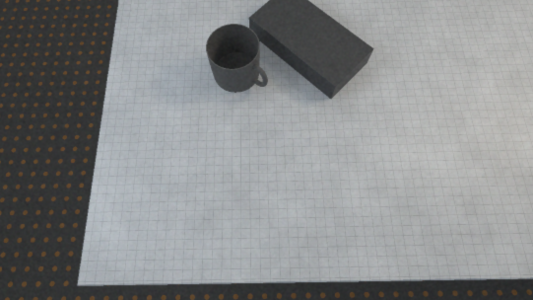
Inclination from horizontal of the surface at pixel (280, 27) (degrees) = 0
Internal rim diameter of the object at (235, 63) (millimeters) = 95
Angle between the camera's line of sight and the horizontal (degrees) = 72
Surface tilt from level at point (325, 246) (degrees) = 0
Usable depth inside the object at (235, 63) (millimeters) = 93
